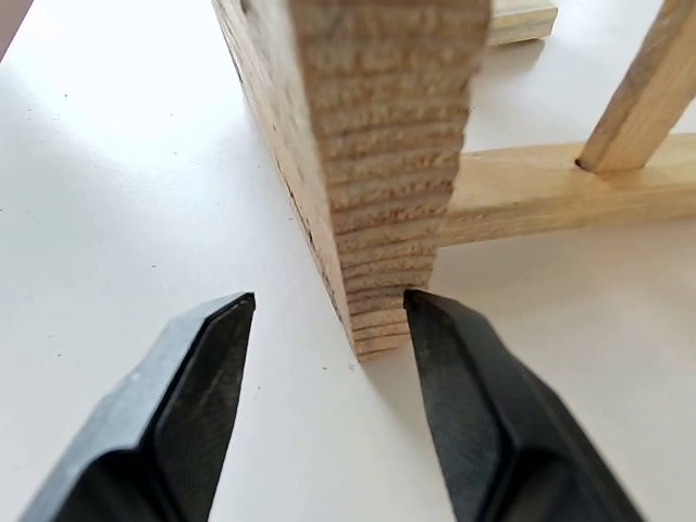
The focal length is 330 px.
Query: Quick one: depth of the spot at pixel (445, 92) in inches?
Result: about 2.1 inches
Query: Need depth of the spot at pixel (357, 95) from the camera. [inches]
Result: about 2.0 inches
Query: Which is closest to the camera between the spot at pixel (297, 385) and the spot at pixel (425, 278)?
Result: the spot at pixel (425, 278)
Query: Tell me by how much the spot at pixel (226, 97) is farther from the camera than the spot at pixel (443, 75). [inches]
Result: about 6.7 inches
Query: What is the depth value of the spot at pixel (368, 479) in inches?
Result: about 4.0 inches
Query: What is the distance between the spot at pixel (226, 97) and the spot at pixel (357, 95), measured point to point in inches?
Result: about 8.3 inches
